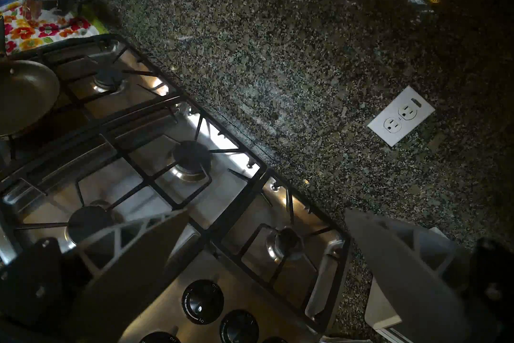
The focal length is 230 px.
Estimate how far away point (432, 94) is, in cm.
39.0
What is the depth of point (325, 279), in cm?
46.3
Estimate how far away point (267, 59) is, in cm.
52.0
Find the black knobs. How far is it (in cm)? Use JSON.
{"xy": [202, 302], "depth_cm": 33.9}
